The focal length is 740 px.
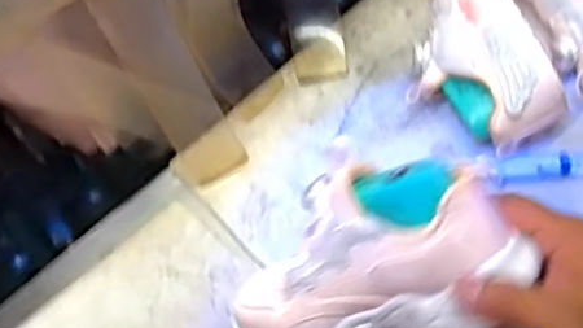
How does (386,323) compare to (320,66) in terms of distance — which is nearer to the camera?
(386,323)

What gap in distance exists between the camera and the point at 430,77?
550mm

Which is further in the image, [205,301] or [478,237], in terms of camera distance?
[205,301]

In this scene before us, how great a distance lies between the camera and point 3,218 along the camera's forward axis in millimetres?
666

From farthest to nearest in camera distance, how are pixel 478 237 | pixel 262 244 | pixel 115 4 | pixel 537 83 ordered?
pixel 262 244, pixel 537 83, pixel 115 4, pixel 478 237

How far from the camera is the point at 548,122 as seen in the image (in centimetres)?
51.2

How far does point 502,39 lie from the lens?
1.687ft

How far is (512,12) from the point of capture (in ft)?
1.694

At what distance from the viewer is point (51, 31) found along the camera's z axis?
0.442 meters

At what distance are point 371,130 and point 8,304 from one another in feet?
1.057

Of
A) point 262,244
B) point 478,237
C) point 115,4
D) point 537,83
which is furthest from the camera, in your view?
point 262,244

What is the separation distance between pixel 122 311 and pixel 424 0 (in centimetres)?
34.1

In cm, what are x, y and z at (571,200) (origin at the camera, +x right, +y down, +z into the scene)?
(20.6, 2.7, 52.2)

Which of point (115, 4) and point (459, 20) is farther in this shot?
point (459, 20)

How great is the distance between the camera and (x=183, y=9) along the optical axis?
51.1cm

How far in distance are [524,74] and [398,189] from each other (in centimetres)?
16.3

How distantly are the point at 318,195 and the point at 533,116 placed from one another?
179mm

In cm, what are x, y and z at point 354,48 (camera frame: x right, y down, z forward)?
(5.3, -9.5, 61.0)

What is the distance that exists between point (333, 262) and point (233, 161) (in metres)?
0.184

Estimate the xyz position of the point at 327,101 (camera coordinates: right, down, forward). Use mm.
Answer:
(30, -50, 596)

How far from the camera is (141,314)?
551 millimetres

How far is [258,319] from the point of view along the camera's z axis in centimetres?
46.8

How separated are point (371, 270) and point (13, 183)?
0.392 m
